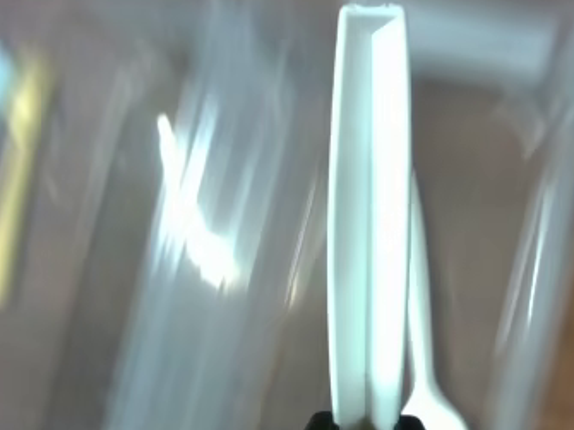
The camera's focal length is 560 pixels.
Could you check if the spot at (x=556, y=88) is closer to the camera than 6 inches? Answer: No.
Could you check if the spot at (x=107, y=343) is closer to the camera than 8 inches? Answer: No.
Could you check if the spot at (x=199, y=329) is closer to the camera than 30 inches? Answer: Yes.
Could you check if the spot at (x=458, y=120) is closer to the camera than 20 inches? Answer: Yes.
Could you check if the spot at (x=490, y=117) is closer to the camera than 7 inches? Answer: No.
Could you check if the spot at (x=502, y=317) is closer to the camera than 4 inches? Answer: No.
